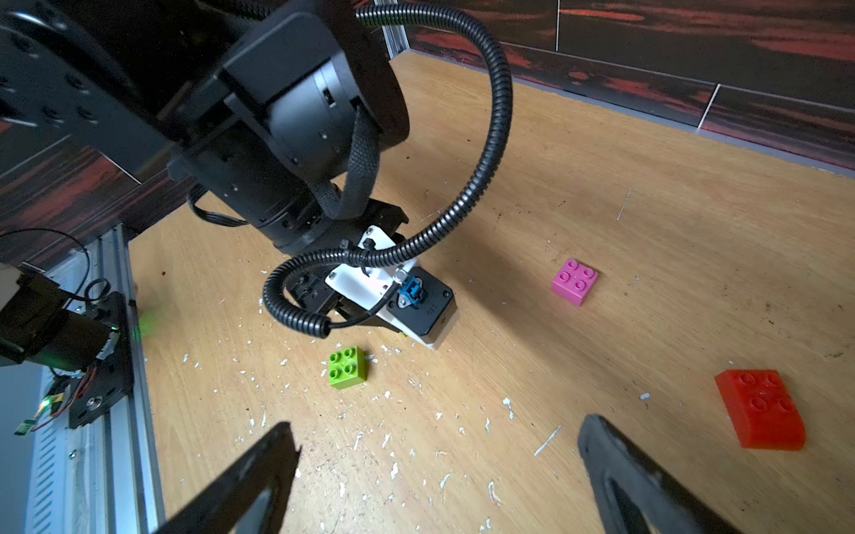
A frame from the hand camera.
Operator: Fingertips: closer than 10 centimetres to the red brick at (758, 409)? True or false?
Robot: False.
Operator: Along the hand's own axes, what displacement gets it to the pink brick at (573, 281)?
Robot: Right: 13.8 centimetres; down: 5.7 centimetres; forward: 19.5 centimetres.
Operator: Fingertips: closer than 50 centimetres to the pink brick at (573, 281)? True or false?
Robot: True.
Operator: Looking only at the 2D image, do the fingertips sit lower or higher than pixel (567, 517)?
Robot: Higher.
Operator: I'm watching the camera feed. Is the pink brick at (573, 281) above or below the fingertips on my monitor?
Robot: Above.
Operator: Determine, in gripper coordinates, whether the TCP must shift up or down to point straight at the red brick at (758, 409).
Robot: Down.
